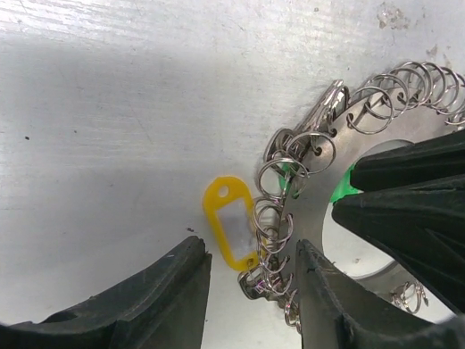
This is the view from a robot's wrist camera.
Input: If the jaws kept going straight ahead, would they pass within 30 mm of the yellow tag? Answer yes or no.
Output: yes
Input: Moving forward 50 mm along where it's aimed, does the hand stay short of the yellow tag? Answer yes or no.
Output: no
